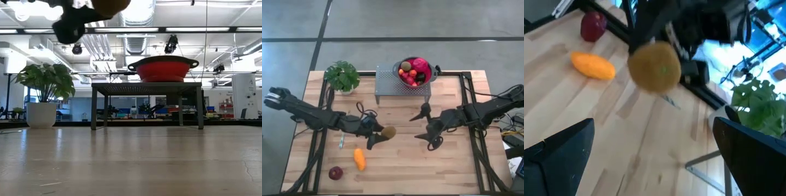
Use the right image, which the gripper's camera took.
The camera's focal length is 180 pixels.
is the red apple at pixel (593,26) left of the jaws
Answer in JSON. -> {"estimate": true}
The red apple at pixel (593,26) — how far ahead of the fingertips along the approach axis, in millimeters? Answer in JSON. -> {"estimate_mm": 417}
